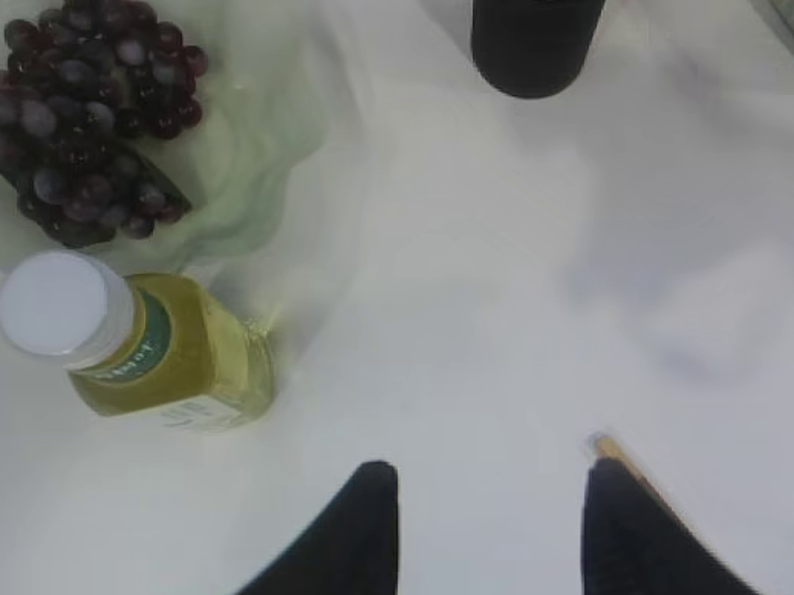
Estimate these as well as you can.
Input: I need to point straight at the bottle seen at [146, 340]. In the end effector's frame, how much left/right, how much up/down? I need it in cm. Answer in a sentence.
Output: The in-plane displacement from the gripper axis to the bottle seen at [146, 340] amounts to 13.2 cm left and 4.3 cm down.
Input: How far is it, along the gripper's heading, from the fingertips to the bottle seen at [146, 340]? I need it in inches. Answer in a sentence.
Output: In the gripper's forward direction, the gap from the tips to the bottle seen at [146, 340] measures 6.7 in.
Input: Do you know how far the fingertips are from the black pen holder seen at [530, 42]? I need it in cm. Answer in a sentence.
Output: Measured from the fingertips, the black pen holder seen at [530, 42] is 37.4 cm away.
